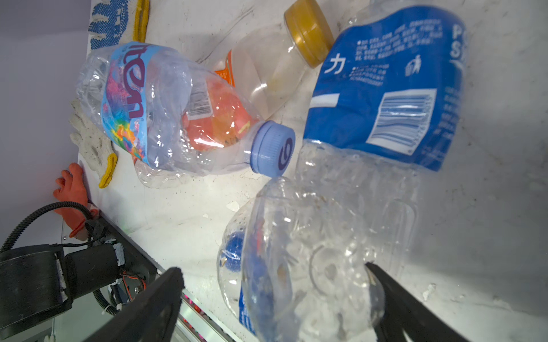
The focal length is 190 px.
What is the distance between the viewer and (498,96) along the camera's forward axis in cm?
11.1

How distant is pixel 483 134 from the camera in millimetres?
114

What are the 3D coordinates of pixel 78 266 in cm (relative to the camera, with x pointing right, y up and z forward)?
(-26.6, -13.1, 26.5)

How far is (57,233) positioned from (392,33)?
78.1 cm

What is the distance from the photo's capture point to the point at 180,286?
94mm

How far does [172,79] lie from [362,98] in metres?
0.13

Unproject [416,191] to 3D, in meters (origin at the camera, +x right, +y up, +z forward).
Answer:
(0.098, -0.017, 0.130)

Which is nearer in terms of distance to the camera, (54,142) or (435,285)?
(435,285)

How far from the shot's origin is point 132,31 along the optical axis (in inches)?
11.92

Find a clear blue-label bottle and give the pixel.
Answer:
(296, 266)

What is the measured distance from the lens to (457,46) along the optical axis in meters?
0.09

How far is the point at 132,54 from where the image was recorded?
14.6 cm

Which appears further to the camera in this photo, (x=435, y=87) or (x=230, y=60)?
(x=230, y=60)

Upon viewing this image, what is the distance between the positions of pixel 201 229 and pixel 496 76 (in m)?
0.28

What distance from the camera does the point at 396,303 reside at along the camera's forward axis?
0.229 feet

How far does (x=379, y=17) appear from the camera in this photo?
0.346 ft

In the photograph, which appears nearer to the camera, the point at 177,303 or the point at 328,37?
the point at 177,303

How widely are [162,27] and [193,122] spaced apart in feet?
0.76
